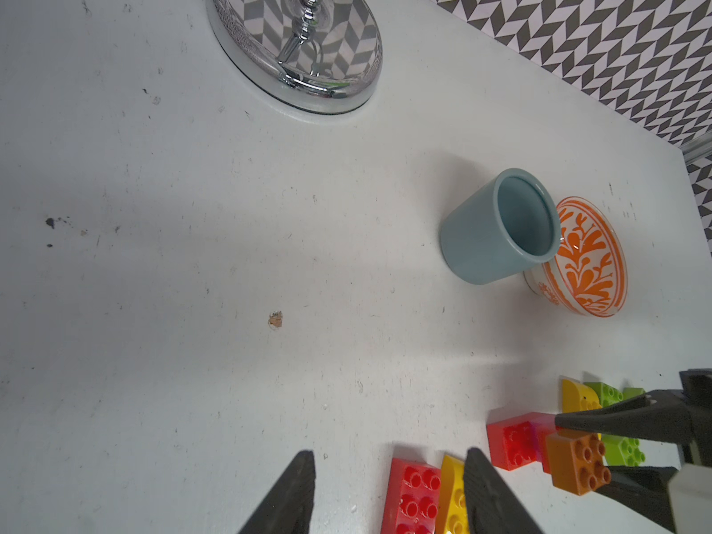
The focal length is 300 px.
Question: Which object, the point at 458,96 or the pink brick at 542,429, has more distance to the camera?
Answer: The point at 458,96

Question: Locate the bowl with one point.
Answer: 587,258

